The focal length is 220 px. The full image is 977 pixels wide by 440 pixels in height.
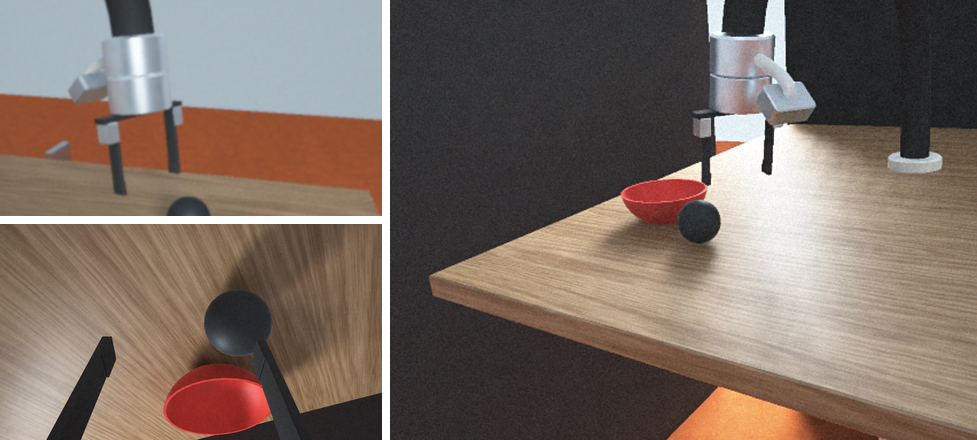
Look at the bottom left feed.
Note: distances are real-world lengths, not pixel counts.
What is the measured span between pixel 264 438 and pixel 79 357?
0.539 metres

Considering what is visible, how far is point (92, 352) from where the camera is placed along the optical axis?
0.252m

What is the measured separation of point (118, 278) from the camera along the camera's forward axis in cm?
19.2

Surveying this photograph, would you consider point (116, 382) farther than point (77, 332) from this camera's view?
Yes

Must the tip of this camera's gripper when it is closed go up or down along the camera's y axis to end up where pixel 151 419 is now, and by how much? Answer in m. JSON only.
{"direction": "down", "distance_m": 0.131}

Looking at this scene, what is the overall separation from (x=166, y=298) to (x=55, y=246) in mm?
94

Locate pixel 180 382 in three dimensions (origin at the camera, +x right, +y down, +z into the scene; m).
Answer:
(-0.011, 0.053, 0.238)

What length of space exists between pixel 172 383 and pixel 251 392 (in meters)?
0.102

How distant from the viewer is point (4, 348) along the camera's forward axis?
0.244m

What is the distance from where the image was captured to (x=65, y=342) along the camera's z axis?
0.240m

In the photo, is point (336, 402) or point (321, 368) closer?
point (321, 368)

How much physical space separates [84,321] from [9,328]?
0.253 feet

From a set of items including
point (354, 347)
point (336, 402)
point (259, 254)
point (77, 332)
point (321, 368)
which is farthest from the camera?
point (336, 402)

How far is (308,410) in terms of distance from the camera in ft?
1.167

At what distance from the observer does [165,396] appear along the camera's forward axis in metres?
0.316

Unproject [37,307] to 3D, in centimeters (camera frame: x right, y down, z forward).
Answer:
(-14.3, -2.3, 20.9)

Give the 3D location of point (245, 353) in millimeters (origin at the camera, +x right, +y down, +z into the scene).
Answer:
(43, 17, 179)

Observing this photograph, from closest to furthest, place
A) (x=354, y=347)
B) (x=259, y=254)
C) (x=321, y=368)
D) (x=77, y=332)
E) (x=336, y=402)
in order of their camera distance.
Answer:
1. (x=259, y=254)
2. (x=77, y=332)
3. (x=354, y=347)
4. (x=321, y=368)
5. (x=336, y=402)

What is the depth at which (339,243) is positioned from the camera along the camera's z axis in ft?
0.579

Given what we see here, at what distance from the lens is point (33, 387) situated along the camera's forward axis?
0.294 metres

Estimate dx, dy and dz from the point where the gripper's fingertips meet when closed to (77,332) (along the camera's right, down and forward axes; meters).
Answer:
(-0.113, -0.010, 0.098)

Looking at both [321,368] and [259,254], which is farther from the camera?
[321,368]

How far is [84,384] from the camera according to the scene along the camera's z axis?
97mm

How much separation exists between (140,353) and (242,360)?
0.121 metres

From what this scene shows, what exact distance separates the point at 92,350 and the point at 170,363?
0.089 metres

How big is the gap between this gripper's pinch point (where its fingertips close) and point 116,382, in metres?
0.191

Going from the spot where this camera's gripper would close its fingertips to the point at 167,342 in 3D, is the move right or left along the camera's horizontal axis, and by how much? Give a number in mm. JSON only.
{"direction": "left", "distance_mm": 22}
